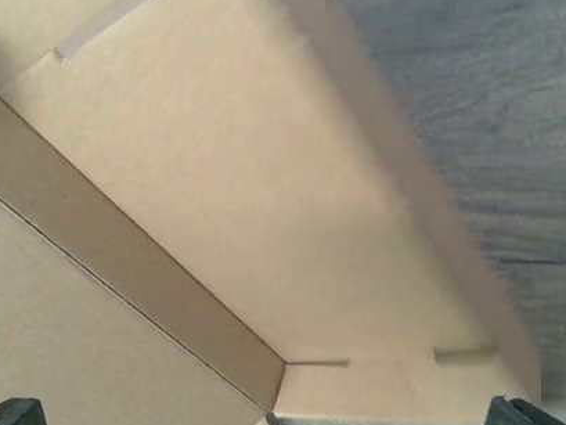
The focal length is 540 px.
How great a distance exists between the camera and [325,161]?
16.6 centimetres

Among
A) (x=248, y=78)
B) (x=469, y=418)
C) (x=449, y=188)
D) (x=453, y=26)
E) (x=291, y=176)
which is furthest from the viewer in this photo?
(x=453, y=26)

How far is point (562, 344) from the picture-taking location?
0.769ft

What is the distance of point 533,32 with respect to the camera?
309 mm

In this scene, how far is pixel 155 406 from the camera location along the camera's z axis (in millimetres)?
244

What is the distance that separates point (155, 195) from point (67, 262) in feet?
0.148

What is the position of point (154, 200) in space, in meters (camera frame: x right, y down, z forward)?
(-0.051, -0.005, 0.214)

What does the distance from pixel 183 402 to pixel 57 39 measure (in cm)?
16.9

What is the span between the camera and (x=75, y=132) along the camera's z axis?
19.6cm

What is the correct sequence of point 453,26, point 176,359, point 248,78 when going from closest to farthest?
point 248,78, point 176,359, point 453,26

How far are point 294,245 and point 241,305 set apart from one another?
0.070 m

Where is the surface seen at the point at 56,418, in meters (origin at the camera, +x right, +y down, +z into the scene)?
(-0.098, 0.089, 0.223)

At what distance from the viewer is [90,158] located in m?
0.206

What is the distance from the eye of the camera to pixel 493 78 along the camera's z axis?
0.311 meters

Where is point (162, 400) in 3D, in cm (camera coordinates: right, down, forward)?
(-5.6, 8.8, 24.6)

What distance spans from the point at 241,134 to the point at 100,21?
5.2cm

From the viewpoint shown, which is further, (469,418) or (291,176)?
(469,418)

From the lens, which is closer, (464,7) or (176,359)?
(176,359)

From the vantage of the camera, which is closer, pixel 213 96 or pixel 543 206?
pixel 213 96

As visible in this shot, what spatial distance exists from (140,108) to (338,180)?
6.8 centimetres

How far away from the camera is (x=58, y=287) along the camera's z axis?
0.695 feet

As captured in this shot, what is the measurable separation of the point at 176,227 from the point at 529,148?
7.20 inches

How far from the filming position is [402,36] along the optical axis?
14.29 inches
